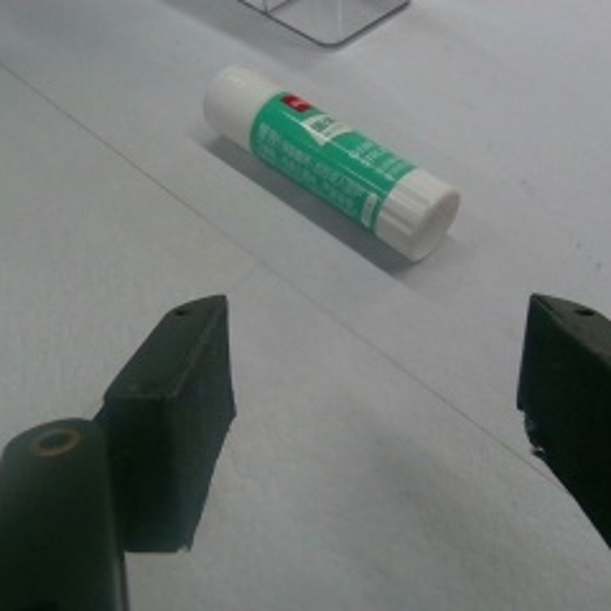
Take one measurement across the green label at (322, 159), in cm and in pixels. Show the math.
Physical size ≈ 2.3 cm
Edge pixels: (306, 185), (345, 126)
Size in pixels = √((345 − 306)² + (185 − 126)²) = 71 px
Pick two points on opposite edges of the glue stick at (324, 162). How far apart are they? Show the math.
Physical size ≈ 2.3 cm
Edge pixels: (309, 186), (348, 127)
Size in pixels = √((348 − 309)² + (186 − 127)²) = 71 px
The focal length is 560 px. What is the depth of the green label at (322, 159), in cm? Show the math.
Distance from the camera = focal length × physical size ÷ size in pixels = 560 × 2.3 ÷ 71 = 18.1 cm
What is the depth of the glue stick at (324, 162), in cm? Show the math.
Distance from the camera = focal length × physical size ÷ size in pixels = 560 × 2.3 ÷ 71 = 18.1 cm
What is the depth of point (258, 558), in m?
0.134
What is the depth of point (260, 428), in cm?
15.1
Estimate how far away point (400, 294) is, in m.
0.174
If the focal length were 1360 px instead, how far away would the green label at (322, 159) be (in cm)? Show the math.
Distance from the camera = focal length × physical size ÷ size in pixels = 1360 × 2.3 ÷ 71 = 44.1 cm
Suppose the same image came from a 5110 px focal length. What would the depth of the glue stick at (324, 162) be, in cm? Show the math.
Distance from the camera = focal length × physical size ÷ size in pixels = 5110 × 2.3 ÷ 71 = 165.5 cm
